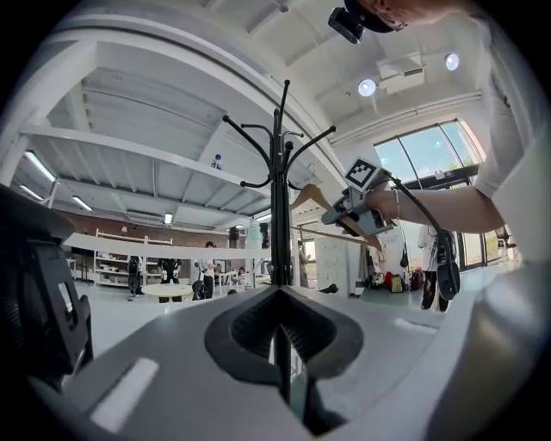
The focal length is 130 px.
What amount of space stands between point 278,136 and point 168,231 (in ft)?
16.828

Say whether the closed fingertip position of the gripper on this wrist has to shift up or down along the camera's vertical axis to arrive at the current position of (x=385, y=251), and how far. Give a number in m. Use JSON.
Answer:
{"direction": "down", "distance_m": 0.772}

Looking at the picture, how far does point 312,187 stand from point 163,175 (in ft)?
2.605

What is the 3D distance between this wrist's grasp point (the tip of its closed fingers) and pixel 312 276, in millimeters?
4822

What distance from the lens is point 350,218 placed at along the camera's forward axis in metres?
0.285

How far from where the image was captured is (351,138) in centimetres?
343.7

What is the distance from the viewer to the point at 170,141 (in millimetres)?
1330

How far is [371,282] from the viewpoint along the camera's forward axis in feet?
8.947

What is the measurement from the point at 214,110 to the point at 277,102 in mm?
693

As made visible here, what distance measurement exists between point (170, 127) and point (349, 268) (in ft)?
15.583

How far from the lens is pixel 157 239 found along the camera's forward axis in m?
3.483

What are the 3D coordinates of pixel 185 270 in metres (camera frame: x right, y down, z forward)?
(-3.386, 1.913, 4.058)

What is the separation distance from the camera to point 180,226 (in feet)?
13.322

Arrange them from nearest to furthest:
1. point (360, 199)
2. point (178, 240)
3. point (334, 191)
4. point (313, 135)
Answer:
point (360, 199) < point (313, 135) < point (334, 191) < point (178, 240)

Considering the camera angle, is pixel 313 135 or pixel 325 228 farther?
pixel 325 228

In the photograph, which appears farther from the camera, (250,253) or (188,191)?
(188,191)

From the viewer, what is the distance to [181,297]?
1.737 m

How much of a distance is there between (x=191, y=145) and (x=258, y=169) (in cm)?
115.1

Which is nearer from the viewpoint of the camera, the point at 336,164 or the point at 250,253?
the point at 250,253

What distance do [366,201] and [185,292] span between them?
278.1 centimetres

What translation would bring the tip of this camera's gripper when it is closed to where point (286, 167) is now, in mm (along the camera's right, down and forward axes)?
(21, -212, 270)

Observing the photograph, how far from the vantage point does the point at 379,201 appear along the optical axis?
228 millimetres

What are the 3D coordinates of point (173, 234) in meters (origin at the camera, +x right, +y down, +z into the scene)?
(-3.673, 0.545, 3.895)

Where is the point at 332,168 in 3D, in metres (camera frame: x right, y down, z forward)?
(0.965, -0.884, 2.061)

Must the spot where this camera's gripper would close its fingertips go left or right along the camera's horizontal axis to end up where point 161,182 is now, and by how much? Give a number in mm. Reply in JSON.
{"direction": "left", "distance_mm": 736}

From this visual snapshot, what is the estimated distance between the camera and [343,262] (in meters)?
3.207

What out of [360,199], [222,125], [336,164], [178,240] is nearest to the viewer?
[360,199]
